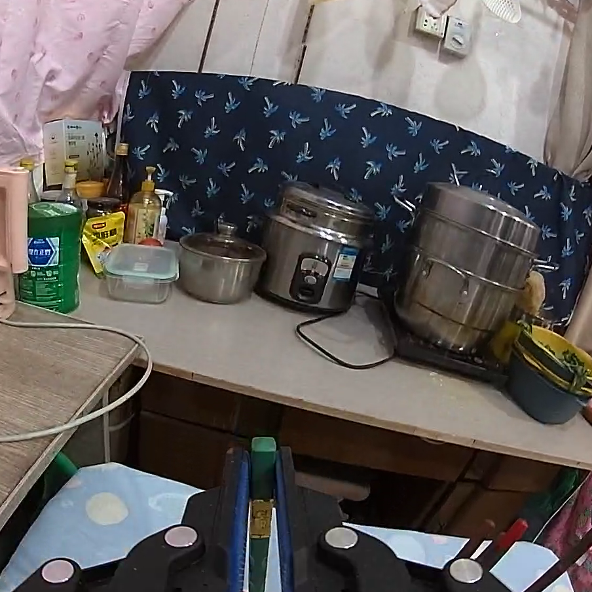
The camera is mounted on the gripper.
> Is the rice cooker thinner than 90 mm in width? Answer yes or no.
No.
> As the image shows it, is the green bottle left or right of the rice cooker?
Left.
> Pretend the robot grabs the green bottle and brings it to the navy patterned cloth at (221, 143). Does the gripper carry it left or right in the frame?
Right.
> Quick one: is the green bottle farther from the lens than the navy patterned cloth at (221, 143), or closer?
Closer.
